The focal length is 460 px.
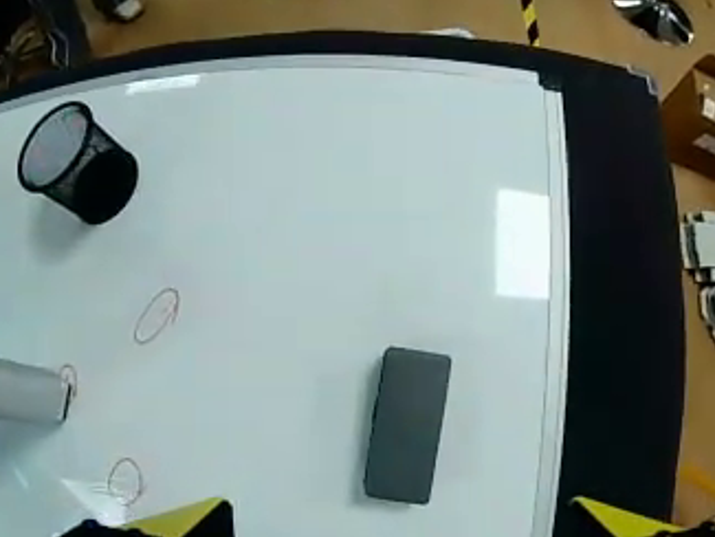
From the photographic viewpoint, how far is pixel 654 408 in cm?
33.0

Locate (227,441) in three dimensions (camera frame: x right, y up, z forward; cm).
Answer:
(-10.9, -13.8, 35.2)

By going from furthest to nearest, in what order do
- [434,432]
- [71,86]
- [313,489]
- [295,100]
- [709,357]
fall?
[709,357]
[71,86]
[295,100]
[313,489]
[434,432]

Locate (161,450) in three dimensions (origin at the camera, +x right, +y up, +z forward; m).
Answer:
(-0.173, -0.150, 0.354)

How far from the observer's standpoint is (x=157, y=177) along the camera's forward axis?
16.71 inches

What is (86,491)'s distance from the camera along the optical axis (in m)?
0.349

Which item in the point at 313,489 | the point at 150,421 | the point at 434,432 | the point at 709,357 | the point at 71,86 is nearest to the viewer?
the point at 434,432

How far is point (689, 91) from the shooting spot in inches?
40.18

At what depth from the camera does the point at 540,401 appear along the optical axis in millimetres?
340

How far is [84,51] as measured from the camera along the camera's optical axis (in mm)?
1405

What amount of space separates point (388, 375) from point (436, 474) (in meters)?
0.094

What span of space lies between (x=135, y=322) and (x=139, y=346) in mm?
23

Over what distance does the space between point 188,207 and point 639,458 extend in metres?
0.463

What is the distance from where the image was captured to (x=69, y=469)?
0.356 meters

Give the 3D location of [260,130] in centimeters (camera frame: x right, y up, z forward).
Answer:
(-9.3, 13.3, 42.6)

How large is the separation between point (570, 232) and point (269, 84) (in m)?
0.321

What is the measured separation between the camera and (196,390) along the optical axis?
1.198 ft

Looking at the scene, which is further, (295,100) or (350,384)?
(295,100)

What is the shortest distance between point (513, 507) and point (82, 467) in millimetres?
393

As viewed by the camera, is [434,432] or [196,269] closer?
[434,432]

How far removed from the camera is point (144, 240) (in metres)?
0.407

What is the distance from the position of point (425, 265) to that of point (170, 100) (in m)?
0.324

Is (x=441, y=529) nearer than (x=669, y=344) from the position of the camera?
Yes
